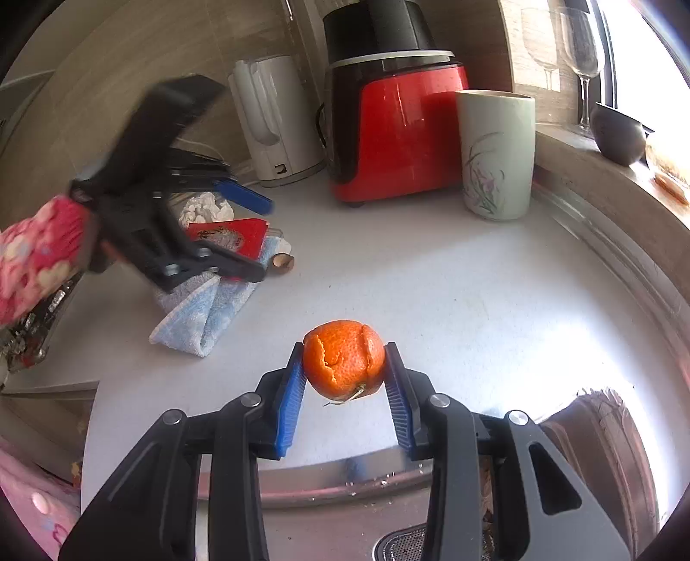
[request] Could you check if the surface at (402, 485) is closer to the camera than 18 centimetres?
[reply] Yes
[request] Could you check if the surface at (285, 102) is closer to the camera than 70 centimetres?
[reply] Yes
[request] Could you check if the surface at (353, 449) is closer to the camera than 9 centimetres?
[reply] No
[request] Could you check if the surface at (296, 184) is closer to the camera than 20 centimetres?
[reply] No
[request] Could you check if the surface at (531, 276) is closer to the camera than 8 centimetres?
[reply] No
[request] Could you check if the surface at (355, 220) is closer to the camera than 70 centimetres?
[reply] Yes
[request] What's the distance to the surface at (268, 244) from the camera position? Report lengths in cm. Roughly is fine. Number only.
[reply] 27
